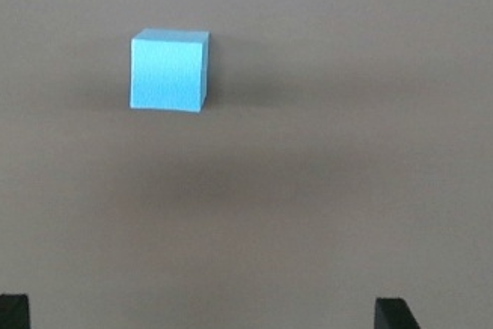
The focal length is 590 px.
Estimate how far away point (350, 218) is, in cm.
57.8
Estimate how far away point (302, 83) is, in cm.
54.4
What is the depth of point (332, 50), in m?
0.536
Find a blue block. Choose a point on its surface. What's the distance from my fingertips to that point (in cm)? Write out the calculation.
Where the fingertips would meet: at (204, 309), depth: about 16.4 cm
Blue block: at (169, 70), depth: about 47.4 cm
Ahead = object depth - fingertip depth = 47.4 - 16.4 = 31.0 cm
Right of the fingertips: about -4.8 cm
Down from the fingertips: about -7.7 cm
Straight-line distance = sqrt(ahead^2 + right^2 + down^2) = sqrt(31.0^2 + (-4.8)^2 + (-7.7)^2) = 32.3 cm
